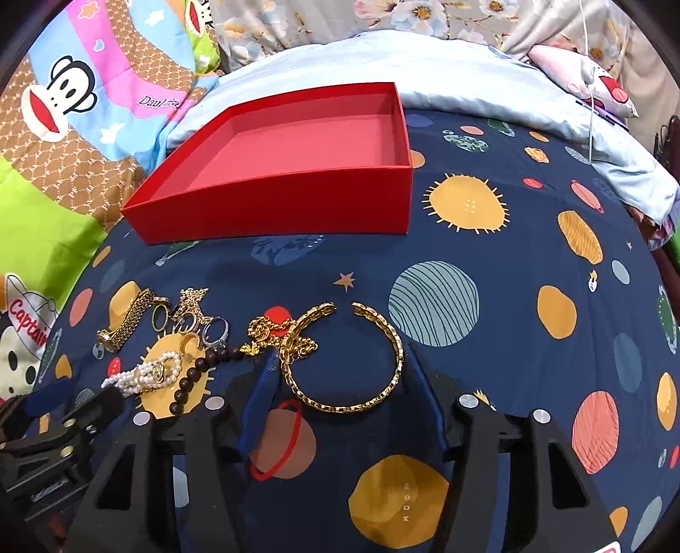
(1) From the camera, how far is the spot at [424, 284]? Answer in a sentence.
Solution: The camera is separated from the spot at [424, 284] by 0.137 m.
(2) Please report the distance between the lens and the spot at [247, 245]. Answer in a sentence.
Solution: The estimated depth of the spot at [247, 245] from the camera is 0.176 m.
(3) Distance to the spot at [263, 155] exceeds distance to the spot at [388, 243] by how much? Answer in a sentence.
Solution: The difference in camera distance, the spot at [263, 155] minus the spot at [388, 243], is 0.105 m.
(4) Tell me the distance from the viewpoint to the spot at [159, 208]. Answer in a sentence.
Solution: As far as I can tell, the spot at [159, 208] is 0.161 m from the camera.
(5) Range to the spot at [284, 500]? Answer in a sentence.
Solution: The spot at [284, 500] lies at roughly 0.089 m from the camera.
